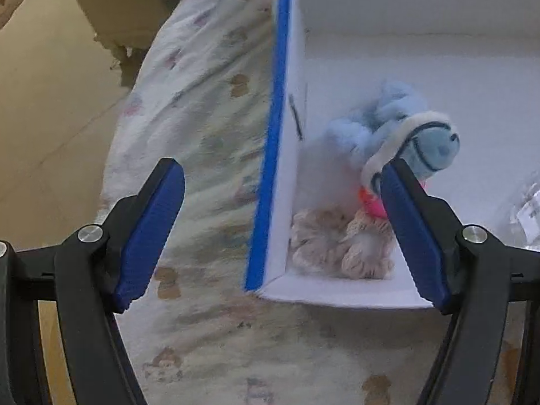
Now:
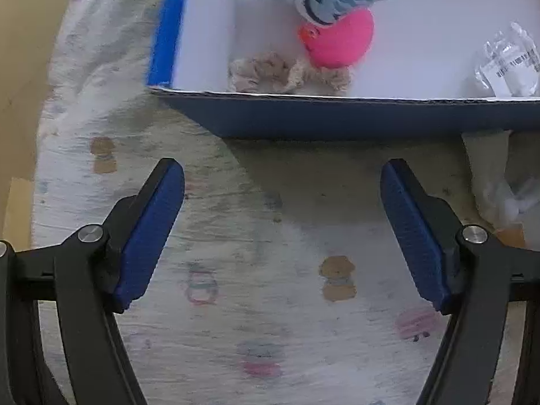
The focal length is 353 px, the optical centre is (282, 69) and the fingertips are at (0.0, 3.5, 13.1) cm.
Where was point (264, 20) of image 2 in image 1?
[326, 172]
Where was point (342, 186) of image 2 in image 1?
[386, 320]
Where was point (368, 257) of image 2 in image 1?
[403, 376]
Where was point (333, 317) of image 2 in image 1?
out of view
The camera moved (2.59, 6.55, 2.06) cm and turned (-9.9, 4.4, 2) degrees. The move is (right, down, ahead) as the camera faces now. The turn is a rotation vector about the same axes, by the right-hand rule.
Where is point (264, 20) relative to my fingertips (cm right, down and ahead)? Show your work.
Match in image 1: (326, 172)
Lens distortion: small
With the camera's turn undone = (326, 172) rotated by (9.9, -4.4, -2) degrees = (300, 107)
Shift in y = 107 - 20 = 87 px
Pixels from centre = 107 - 69 = 38 px
Depth = (focal length · move down - pixels from centre · move ahead) / shift = (353 · 6.55 - 38 · 2.06) / 87 = (2312.15 - 78.28) / 87 = 2233.87 / 87 = 25.7 cm
Right of the camera = (x - centre x) · depth / focal length = (264 - 282) · 25.7 / 353 = -1.3 cm
Down from the camera = (y - centre y) · depth / focal length = (20 - 69) · 25.7 / 353 = -3.6 cm
From the fingertips = (right, down, depth) - fingertips = (-1.3, -3.6, 25.7) - (0.0, 3.5, 13.1) = (-1.3, -7.1, 12.6) cm
Between the fingers? no
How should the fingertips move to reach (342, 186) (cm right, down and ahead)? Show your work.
Match in image 1: (386, 320)
Lens distortion: too large to triangulate
Depth ≈ 20.7 cm
Right of the camera ≈ 3.7 cm
Down from the camera ≈ 7.2 cm
From the fingertips = (right, down, depth) - fingertips = (3.7, 7.2, 20.7) - (0.0, 3.5, 13.1) = (3.7, 3.7, 7.6) cm
Between the fingers? no
